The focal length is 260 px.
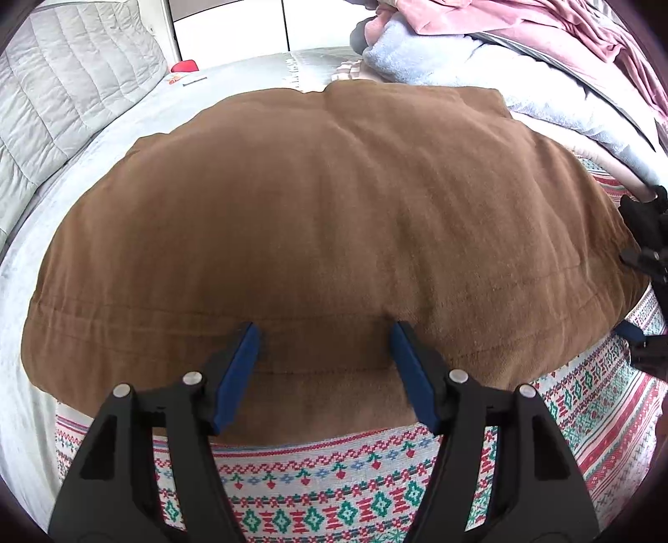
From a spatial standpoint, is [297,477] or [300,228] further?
[300,228]

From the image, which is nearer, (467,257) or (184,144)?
(467,257)

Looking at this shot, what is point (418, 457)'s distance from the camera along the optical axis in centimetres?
8.5

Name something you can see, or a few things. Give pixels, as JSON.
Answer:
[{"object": "grey quilted padded headboard", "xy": [75, 79]}]

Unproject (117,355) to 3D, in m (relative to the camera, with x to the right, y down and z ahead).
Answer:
(-0.124, 0.055, 0.106)

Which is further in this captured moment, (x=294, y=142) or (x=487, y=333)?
(x=294, y=142)

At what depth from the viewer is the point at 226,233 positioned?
5.52 inches

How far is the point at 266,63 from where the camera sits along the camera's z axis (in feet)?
2.361

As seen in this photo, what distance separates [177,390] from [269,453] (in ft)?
0.197

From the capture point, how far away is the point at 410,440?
0.301 feet

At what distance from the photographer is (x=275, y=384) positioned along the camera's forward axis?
0.103 meters

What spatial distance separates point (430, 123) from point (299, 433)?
25.1cm

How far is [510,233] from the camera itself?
12.8 cm

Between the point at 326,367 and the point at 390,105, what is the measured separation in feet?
0.787

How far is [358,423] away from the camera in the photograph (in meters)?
0.097

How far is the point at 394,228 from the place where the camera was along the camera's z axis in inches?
5.40

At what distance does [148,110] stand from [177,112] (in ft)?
0.787

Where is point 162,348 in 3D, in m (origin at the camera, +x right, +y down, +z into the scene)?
(-0.087, 0.046, 0.110)
